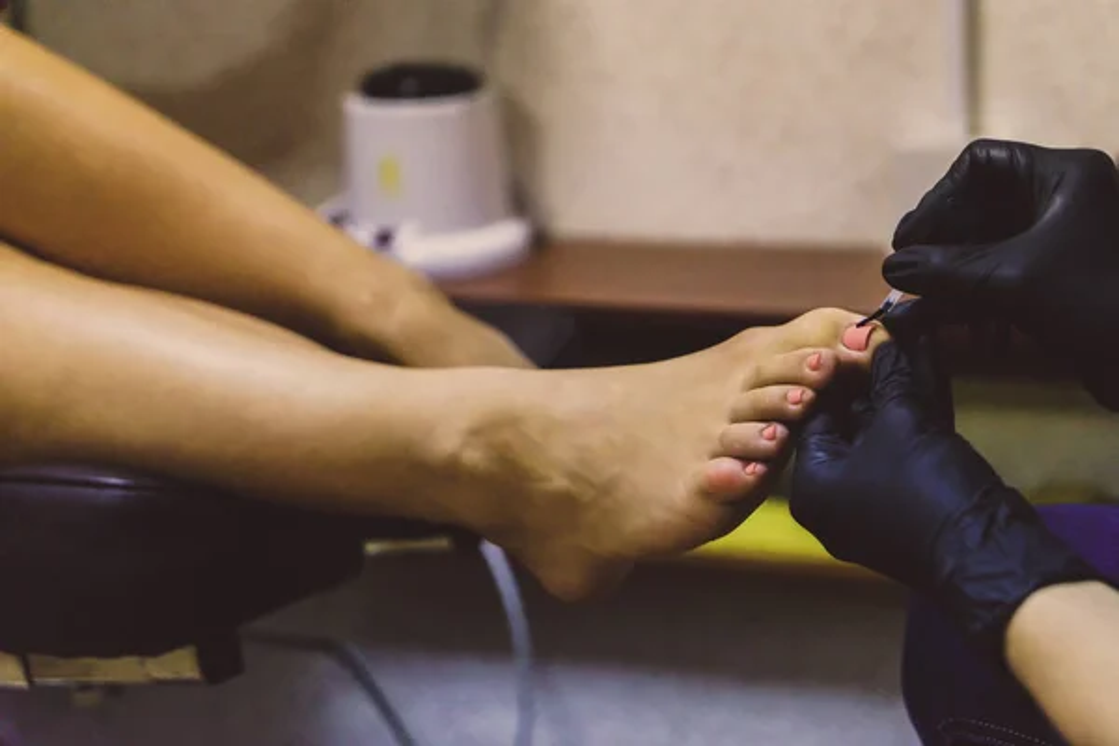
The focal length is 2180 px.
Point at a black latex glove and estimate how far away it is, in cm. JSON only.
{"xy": [924, 498], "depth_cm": 114.8}
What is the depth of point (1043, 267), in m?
1.181
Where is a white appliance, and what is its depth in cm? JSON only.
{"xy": [429, 172], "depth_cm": 183.7}
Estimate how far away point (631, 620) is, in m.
1.865
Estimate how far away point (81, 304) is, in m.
1.347
